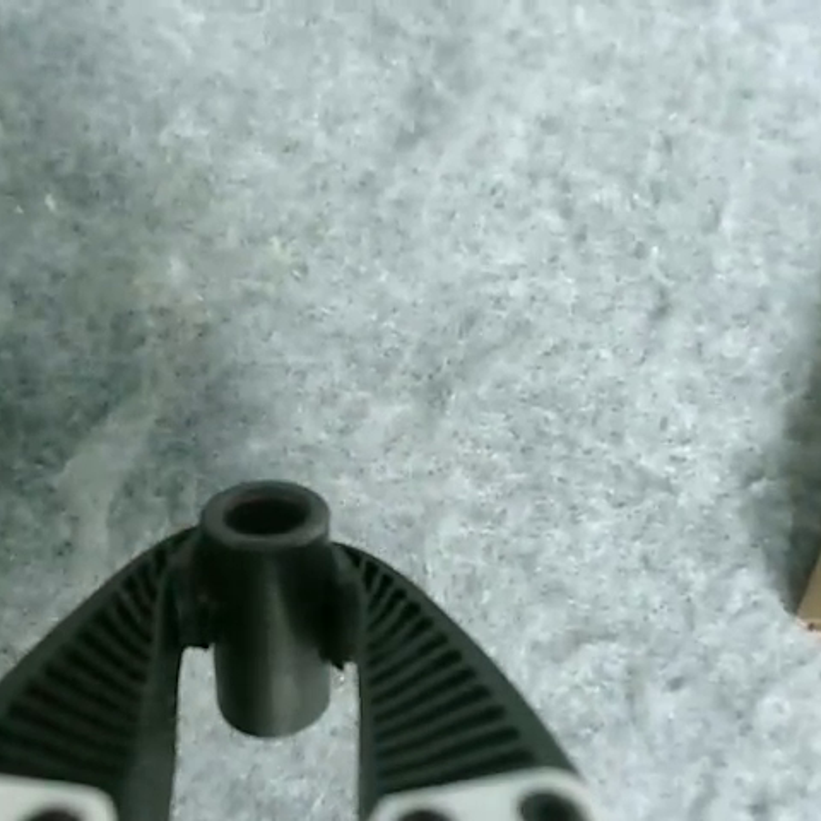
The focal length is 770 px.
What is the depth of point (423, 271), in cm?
19.6
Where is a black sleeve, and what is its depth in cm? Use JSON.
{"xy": [265, 601], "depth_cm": 11.1}
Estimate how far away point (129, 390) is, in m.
0.182
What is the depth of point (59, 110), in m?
0.196
